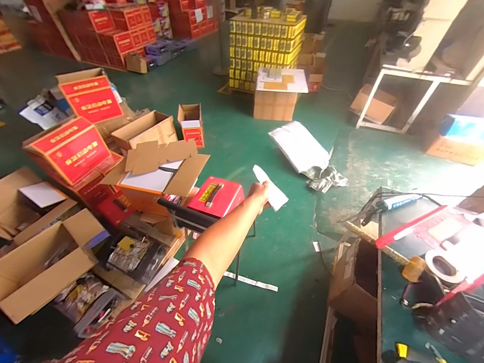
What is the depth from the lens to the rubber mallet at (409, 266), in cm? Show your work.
Edges: (345, 225), (425, 266)
Real size parallel to the image plane ≈ 36.5 cm
Apparent size = √((425 - 345)² + (266 - 225)²) = 90 px
Focal length ≈ 210 px
Depth = focal length · real size / apparent size = 210 · 36.5 / 90 = 85.2 cm
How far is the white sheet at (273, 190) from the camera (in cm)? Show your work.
Edges: (253, 166), (286, 203)
Real size parallel to the image plane ≈ 16.1 cm
Apparent size = √((286 - 253)² + (203 - 166)²) = 50 px
Depth = focal length · real size / apparent size = 210 · 16.1 / 50 = 67.6 cm
